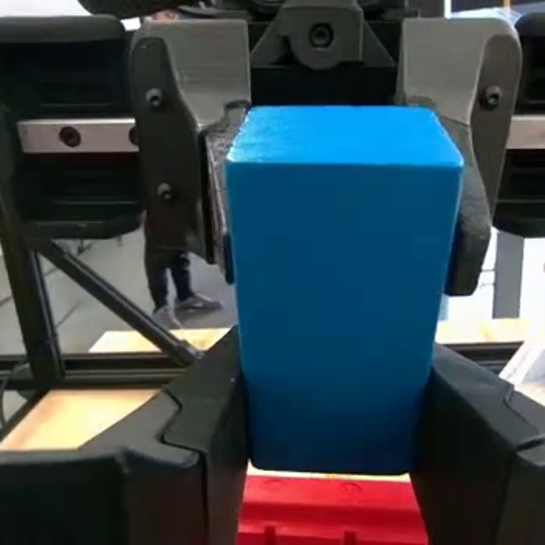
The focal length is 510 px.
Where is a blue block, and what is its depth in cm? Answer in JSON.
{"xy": [341, 172], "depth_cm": 6.6}
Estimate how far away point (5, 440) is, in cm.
59.5
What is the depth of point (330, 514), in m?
0.199
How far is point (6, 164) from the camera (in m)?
0.153
